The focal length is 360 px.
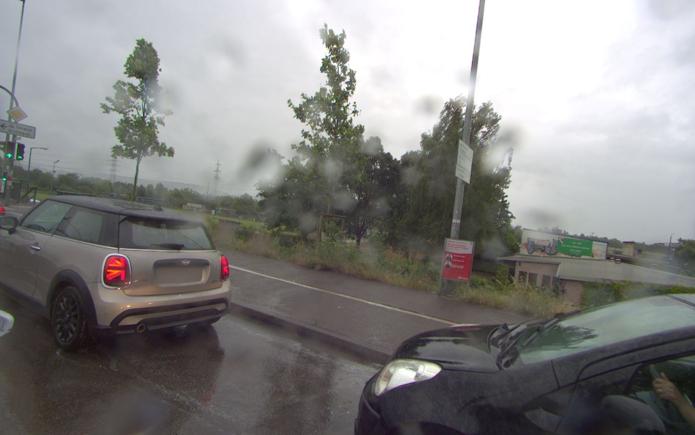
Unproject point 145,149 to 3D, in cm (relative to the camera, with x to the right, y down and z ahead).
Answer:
(-977, -360, 1715)

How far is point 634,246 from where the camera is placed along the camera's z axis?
51965 millimetres

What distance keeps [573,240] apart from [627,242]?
44.6ft

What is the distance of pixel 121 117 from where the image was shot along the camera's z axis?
54.4 feet

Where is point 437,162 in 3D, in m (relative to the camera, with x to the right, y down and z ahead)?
(8.34, -5.89, 33.65)

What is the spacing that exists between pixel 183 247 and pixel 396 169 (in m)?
36.5

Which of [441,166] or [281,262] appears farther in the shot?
[441,166]

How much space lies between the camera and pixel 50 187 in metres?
19.4

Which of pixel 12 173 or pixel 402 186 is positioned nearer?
pixel 12 173

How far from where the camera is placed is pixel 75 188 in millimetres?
20052

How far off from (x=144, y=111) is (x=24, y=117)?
270 inches

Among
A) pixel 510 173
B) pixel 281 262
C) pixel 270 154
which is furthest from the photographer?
pixel 270 154

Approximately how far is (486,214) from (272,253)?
2762cm

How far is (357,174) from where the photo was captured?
10920 mm

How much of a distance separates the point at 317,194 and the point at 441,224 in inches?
571

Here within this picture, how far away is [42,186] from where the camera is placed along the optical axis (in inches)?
755

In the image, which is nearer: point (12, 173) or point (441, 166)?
point (12, 173)

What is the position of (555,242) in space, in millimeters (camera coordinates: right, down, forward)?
(28759, 2041, 49661)

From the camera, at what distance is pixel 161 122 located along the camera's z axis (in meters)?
18.6

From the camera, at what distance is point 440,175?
3282 centimetres

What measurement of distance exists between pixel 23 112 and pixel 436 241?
2925 cm

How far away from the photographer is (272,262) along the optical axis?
9836 millimetres

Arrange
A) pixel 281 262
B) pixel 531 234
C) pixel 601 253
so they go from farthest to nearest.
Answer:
pixel 531 234 → pixel 601 253 → pixel 281 262
